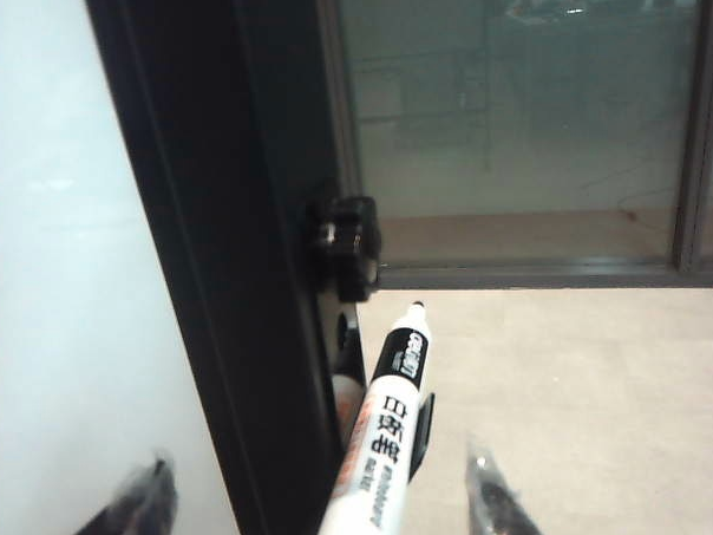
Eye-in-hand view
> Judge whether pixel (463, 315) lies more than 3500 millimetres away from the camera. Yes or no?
No.
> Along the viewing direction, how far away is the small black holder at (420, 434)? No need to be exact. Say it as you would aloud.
One hundred thirty millimetres.
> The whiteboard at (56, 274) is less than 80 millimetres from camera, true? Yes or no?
No.
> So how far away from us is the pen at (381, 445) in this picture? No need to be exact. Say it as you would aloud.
One hundred nineteen millimetres.
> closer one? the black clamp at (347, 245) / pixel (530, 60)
The black clamp at (347, 245).
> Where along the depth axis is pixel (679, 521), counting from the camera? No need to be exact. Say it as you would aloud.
Nine hundred eighty-three millimetres.
